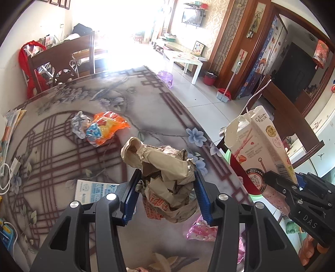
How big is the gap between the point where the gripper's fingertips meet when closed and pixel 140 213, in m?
0.14

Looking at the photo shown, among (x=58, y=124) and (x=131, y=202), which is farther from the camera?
(x=58, y=124)

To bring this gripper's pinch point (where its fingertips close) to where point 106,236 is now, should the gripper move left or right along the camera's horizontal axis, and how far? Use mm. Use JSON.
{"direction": "left", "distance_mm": 28}

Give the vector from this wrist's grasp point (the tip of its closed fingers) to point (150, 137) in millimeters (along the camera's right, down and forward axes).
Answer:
(-42, -45, 189)

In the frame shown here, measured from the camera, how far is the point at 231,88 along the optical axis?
6.284 feet

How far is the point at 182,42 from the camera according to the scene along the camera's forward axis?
255.0 centimetres

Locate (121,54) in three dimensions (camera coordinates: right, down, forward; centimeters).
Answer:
(-114.0, -215.3, 254.5)

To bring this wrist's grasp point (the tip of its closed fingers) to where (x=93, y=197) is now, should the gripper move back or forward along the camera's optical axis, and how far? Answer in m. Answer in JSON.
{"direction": "forward", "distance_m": 0.045}

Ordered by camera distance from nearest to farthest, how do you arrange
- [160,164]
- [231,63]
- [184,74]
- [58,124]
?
[160,164], [58,124], [231,63], [184,74]

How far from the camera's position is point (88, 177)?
0.748 feet

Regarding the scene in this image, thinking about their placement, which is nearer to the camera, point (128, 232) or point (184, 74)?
point (128, 232)

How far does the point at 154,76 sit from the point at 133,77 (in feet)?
0.30

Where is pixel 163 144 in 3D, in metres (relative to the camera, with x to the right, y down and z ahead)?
(-0.009, 0.009, 0.313)

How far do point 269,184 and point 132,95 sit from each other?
17.05 inches

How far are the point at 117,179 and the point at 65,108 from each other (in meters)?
0.32

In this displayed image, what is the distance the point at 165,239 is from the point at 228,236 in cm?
20.3

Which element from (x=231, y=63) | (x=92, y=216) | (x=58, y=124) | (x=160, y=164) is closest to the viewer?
(x=92, y=216)

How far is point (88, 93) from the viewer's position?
0.38 meters

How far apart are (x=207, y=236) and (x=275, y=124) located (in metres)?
0.53

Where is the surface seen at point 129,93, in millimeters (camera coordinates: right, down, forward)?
(-133, -163, 410)

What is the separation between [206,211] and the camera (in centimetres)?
7.0

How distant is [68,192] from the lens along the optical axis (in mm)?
195

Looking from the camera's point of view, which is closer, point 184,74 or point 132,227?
point 132,227

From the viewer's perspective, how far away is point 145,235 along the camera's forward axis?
0.614ft

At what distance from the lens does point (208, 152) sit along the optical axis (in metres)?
0.32

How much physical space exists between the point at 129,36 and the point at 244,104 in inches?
178.70

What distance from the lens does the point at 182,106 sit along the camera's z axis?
41.7 centimetres
